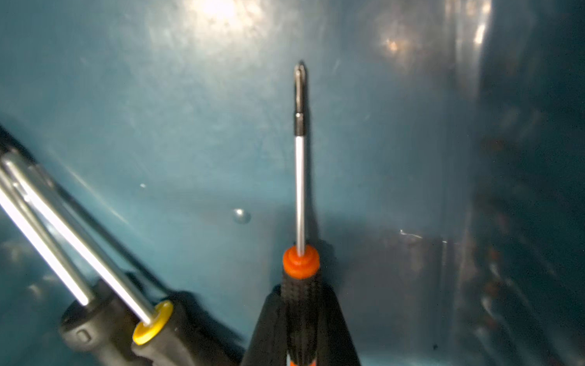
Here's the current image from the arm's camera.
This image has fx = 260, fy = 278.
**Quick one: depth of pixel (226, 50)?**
2.4 in

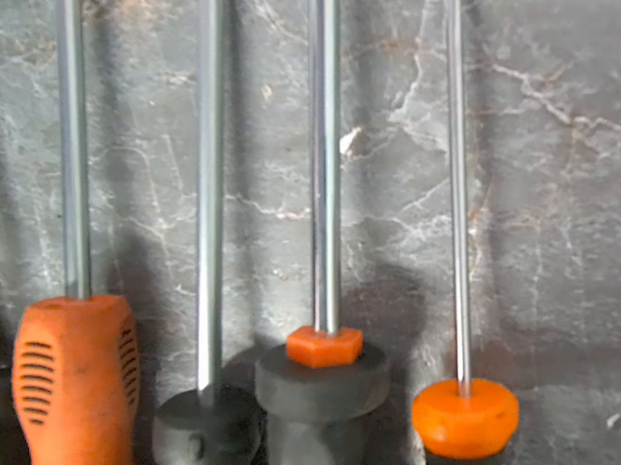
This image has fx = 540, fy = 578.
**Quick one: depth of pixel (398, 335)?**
4.4 in

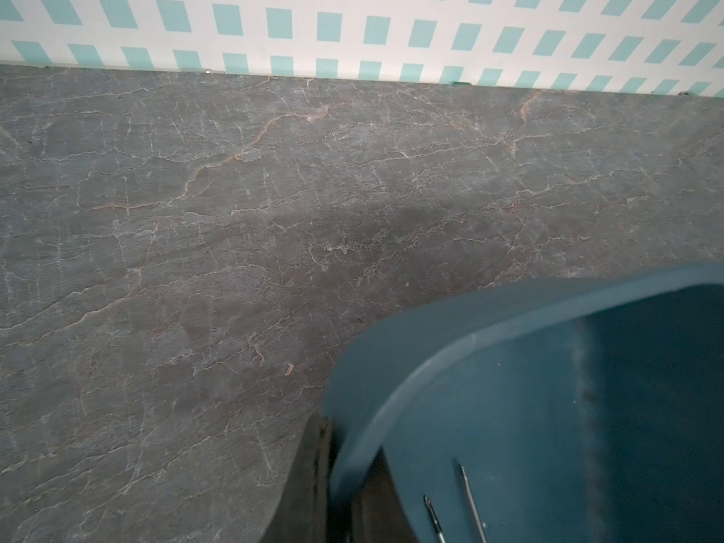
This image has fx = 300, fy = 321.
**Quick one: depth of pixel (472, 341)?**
2.8 in

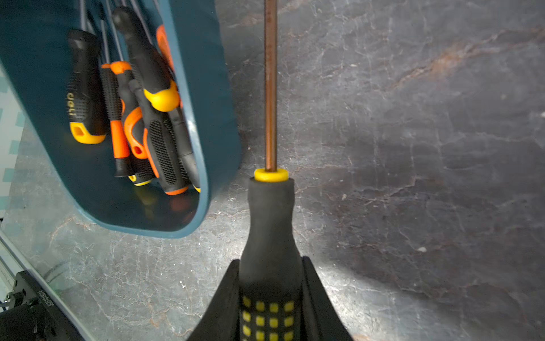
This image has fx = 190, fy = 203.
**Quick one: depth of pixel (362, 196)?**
5.2 in

